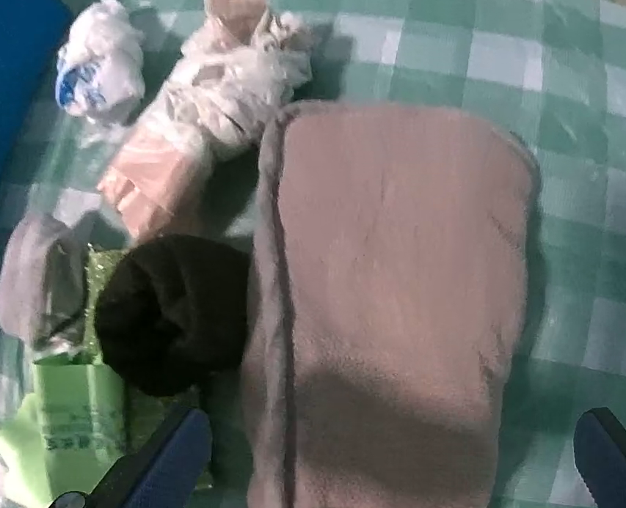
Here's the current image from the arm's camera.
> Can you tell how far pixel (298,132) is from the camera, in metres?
0.171 metres
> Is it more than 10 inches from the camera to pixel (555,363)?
no
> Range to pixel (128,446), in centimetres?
17.9 centimetres
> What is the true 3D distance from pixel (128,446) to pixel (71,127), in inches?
7.3 inches
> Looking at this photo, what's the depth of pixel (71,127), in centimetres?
24.2 centimetres
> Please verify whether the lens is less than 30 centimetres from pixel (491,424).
yes
